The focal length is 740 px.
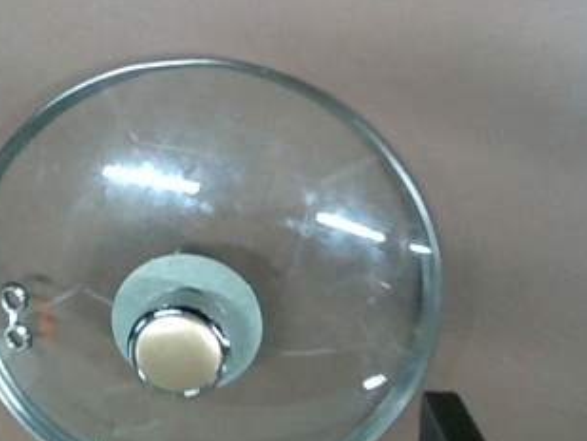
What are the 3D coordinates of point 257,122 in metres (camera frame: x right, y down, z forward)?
(-0.017, -0.047, 0.349)

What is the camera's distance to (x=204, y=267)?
1.103ft

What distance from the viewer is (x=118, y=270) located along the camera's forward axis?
37.2 centimetres

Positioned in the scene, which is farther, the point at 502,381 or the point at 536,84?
the point at 502,381

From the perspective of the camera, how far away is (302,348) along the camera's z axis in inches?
15.23

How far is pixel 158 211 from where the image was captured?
36.2cm

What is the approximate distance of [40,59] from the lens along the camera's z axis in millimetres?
339

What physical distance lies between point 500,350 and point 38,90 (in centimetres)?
26.7

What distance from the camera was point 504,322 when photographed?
0.39 m

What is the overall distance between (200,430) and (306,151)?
16.4 cm

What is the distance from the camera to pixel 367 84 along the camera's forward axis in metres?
0.35

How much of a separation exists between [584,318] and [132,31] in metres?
0.27

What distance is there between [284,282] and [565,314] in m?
0.14

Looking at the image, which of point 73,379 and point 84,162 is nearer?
point 84,162

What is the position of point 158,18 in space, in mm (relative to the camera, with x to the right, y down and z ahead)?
(-63, -94, 333)

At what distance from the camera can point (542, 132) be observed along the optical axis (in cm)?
35.5

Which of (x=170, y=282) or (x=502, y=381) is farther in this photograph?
(x=502, y=381)
